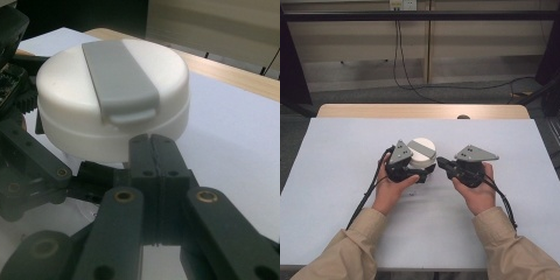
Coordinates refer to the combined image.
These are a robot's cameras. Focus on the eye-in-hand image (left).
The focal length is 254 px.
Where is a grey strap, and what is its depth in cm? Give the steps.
Location: (118, 82)
Edges: (94, 88), (145, 74)
Apparent span = √((145 - 94)² + (88 - 74)²) = 53 px
Physical span ≈ 2.1 cm
Distance from the camera = focal length · physical span / apparent span = 254 · 2.1 / 53 = 10.1 cm
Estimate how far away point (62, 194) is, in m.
0.12
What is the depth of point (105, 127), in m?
0.10
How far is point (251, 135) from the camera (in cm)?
26.1
